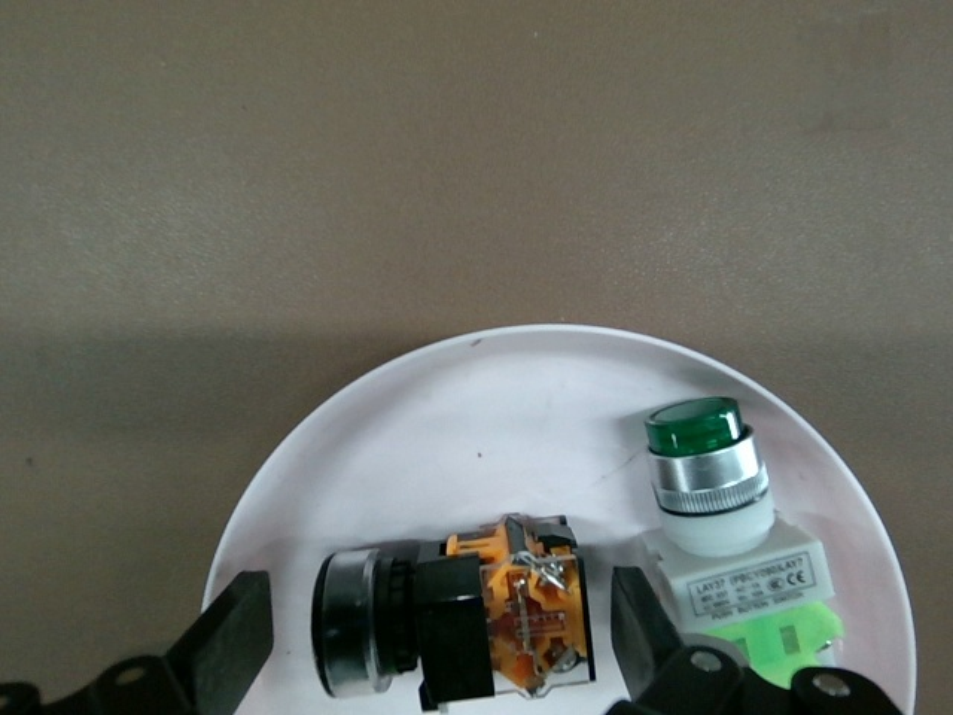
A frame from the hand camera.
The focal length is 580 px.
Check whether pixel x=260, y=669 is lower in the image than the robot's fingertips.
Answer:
yes
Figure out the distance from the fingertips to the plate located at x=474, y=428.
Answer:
46 millimetres
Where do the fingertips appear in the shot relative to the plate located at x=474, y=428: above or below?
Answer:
below
